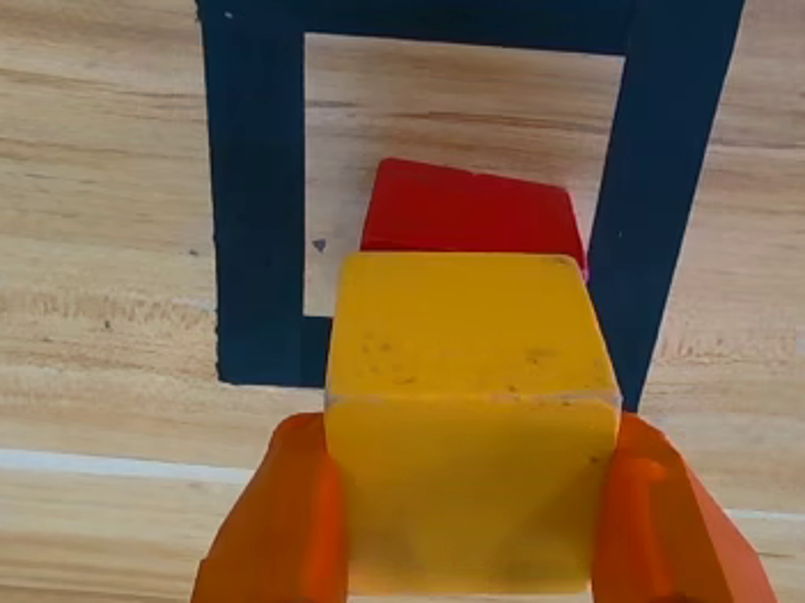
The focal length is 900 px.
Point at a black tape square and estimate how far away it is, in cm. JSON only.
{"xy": [258, 170], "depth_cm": 18.9}
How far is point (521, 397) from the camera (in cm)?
12.5
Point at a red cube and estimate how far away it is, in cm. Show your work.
Location: (471, 212)
Endpoints: (369, 203), (577, 223)
Size in pixels = √((577 - 369)² + (223 - 203)²) = 209 px
Real size ≈ 4.1 cm
Distance = focal length × real size / size in pixels = 900 × 4.1 / 209 = 17.7 cm
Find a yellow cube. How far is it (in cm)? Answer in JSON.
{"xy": [464, 418], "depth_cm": 12.5}
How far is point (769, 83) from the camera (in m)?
0.17
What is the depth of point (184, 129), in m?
0.18
